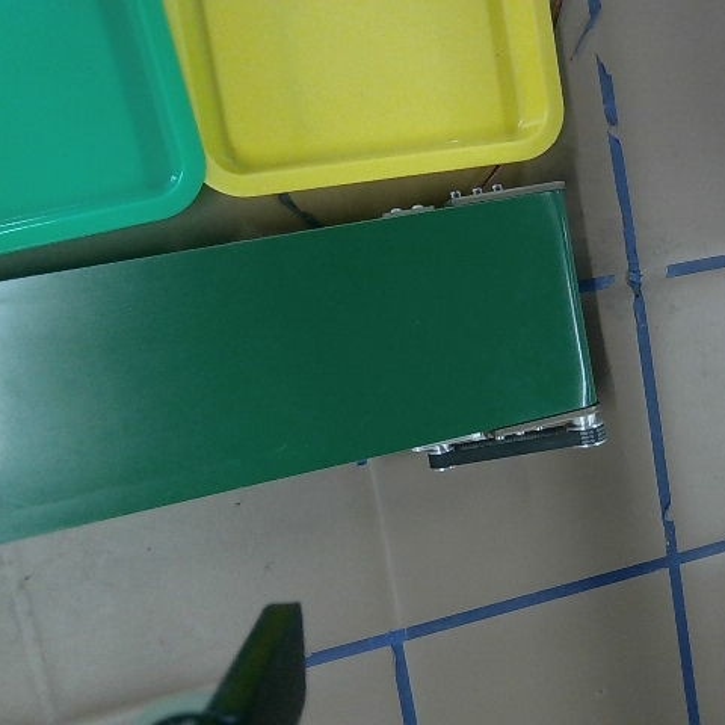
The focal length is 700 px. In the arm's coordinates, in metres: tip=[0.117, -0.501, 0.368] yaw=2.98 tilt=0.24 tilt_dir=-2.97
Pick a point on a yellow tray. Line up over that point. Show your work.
Yellow tray: pixel (314, 94)
Where the gripper would land: (378, 446)
Gap right in the picture ≈ -0.036 m
Gap up in the picture ≈ 0.243 m
Picture right, in the arm's axes = (cos(yaw), sin(yaw)) = (cos(2.98), sin(2.98)) = (-0.987, 0.161)
Picture up, in the arm's axes = (-sin(yaw), cos(yaw)) = (-0.161, -0.987)
Move = gap right * picture right + gap up * picture up = -0.036 * (-0.987, 0.161) + 0.243 * (-0.161, -0.987) = (-0.004, -0.246) m
New position = tip + move = (0.117, -0.501) + (-0.004, -0.246) = (0.113, -0.747) m
Distance to move = sqrt((-0.004)^2 + (-0.246)^2) = 0.246 m
Already lined up (within 0.02 m)? 0.246 >= 0.02, so no
